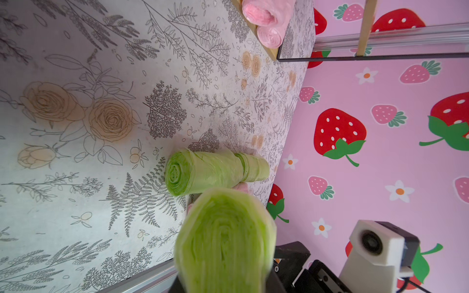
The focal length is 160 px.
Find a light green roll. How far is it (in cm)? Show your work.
Location: (256, 167)
Opposite edges: (250, 155), (257, 180)
Size in pixels = sqrt((257 - 250)**2 + (180 - 155)**2) = 26 px
Real size ~ 5.8 cm
Depth = focal length * real size / size in pixels = 160 * 5.8 / 26 = 35.7 cm
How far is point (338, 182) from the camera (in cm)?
57.6
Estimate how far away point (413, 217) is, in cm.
47.2
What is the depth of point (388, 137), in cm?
52.5
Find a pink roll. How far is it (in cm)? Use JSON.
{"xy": [264, 12], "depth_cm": 24.7}
